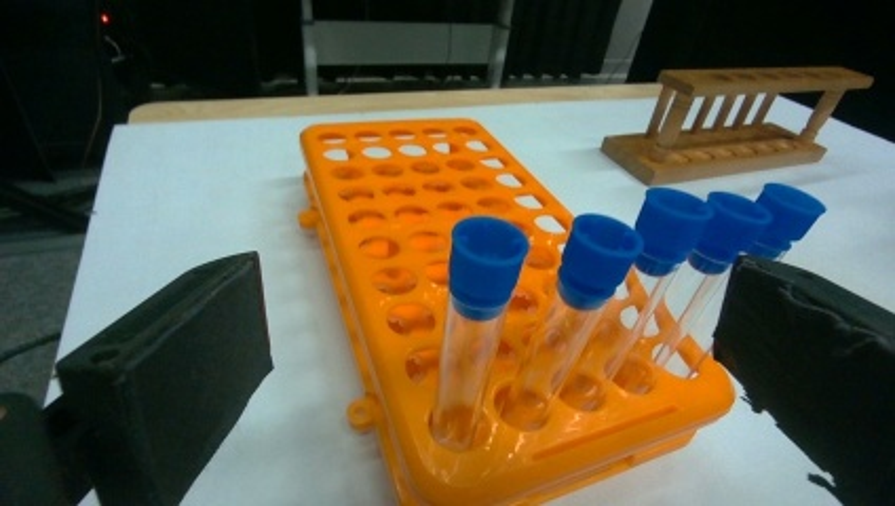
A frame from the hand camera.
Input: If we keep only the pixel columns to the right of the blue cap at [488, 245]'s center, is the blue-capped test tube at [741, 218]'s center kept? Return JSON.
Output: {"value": "yes"}
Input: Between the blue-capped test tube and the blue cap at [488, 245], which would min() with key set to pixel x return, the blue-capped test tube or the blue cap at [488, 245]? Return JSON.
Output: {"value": "the blue cap"}
